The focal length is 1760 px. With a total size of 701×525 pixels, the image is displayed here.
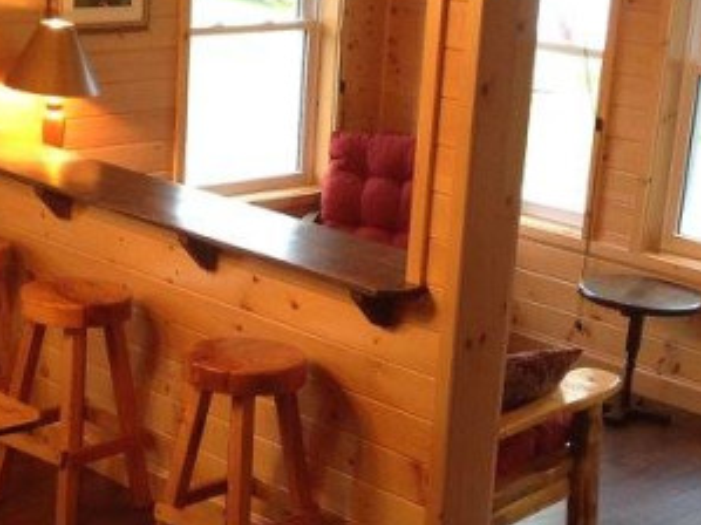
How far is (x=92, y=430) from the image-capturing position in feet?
19.0

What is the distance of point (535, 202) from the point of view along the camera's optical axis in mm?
7678

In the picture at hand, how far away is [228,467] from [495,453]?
2.48ft

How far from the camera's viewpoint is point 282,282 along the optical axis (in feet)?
16.8

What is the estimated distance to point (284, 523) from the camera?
16.2 ft

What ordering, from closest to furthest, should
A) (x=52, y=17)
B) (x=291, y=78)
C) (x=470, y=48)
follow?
(x=470, y=48), (x=52, y=17), (x=291, y=78)

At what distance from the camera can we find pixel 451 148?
4609 millimetres

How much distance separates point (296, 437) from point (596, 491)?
110cm

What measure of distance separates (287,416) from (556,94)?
3055 millimetres

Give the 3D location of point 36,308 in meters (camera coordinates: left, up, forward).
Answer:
(0.96, -0.14, 5.35)

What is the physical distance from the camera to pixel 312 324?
5.06 meters

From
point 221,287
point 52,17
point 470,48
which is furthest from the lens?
point 52,17

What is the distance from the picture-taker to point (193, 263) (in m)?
5.44

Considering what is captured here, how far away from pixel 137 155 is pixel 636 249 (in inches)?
80.9

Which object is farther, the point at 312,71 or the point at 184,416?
the point at 312,71

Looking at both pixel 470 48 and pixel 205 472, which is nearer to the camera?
pixel 470 48

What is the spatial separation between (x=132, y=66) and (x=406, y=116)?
154 centimetres

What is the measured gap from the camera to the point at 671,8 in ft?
22.8

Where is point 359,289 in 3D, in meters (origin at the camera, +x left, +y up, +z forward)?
(-0.02, -0.07, 4.73)

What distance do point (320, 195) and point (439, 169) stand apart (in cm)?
312

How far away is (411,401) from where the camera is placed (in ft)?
15.8

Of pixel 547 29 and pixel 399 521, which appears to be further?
pixel 547 29

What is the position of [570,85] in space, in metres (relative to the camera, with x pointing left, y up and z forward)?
(-0.92, 0.74, 7.49)
